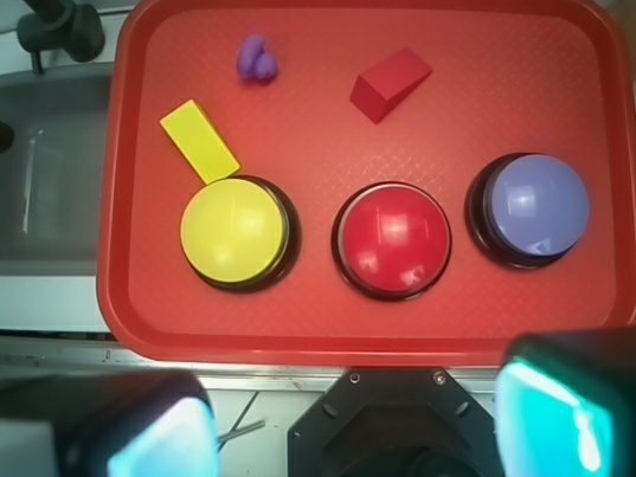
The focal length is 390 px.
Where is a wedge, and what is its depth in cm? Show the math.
Location: (392, 82)
Edges: (360, 108), (415, 53)
Apparent size = sqrt((415 - 360)**2 + (108 - 53)**2) = 78 px
True size ~ 6.2 cm
Depth = focal length * true size / apparent size = 390 * 6.2 / 78 = 31.0 cm
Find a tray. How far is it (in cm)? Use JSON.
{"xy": [616, 143], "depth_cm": 29.9}
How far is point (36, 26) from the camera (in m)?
0.268
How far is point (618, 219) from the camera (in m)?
0.296
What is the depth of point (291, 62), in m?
0.305
